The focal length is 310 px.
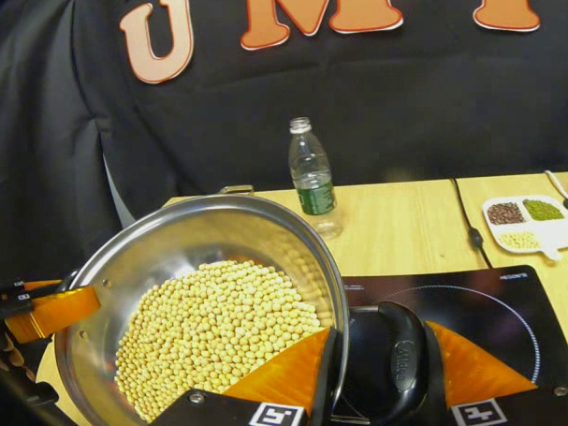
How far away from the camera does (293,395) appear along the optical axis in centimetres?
8.7

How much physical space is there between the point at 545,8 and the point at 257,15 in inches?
26.59

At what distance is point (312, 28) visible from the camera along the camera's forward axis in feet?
1.783

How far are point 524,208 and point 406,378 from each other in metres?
0.475

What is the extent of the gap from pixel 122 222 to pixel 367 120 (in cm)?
99.3

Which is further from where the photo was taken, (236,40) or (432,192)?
(236,40)

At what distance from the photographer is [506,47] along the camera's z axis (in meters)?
0.417

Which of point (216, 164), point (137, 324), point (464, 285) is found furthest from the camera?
point (216, 164)

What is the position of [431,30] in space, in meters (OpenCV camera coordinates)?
(0.281, -0.444, 0.464)

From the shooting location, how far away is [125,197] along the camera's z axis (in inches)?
41.47

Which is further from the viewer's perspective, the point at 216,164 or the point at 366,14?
the point at 216,164

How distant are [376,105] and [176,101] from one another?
1.870 feet

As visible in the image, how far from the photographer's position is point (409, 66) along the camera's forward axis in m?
0.535

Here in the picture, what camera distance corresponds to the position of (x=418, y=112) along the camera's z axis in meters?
0.593

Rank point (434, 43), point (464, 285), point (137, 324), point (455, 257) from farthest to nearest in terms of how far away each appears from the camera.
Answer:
point (434, 43) > point (455, 257) > point (464, 285) > point (137, 324)

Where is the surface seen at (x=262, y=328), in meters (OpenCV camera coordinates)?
(-0.022, 0.102, 0.222)

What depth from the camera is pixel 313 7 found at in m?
0.509

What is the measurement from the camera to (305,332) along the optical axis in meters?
0.207

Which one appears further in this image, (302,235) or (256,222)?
(256,222)

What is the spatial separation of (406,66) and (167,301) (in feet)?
2.120

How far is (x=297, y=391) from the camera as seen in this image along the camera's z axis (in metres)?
0.089

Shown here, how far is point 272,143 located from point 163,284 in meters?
0.563

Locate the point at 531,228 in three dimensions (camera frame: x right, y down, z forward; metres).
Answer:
(0.378, 0.036, 0.349)
